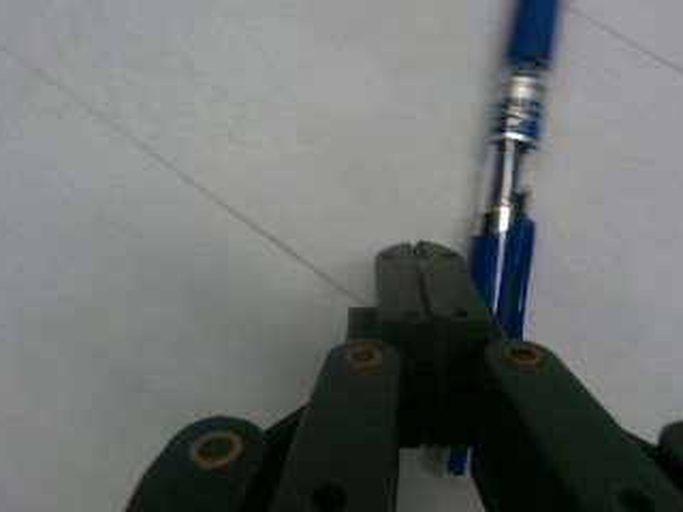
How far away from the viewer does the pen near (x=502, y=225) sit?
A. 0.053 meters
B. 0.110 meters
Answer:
B
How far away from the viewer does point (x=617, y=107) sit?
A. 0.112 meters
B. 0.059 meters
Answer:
A
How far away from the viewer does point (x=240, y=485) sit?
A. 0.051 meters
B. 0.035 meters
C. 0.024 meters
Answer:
A
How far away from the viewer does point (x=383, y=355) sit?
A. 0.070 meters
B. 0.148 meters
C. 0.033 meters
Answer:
A
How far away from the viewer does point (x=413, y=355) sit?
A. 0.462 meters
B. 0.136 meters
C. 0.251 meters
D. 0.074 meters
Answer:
D
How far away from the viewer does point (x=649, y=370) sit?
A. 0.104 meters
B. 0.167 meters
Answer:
A
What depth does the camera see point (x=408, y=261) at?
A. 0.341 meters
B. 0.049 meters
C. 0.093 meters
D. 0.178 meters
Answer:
C
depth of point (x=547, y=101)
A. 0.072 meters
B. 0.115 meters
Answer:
B
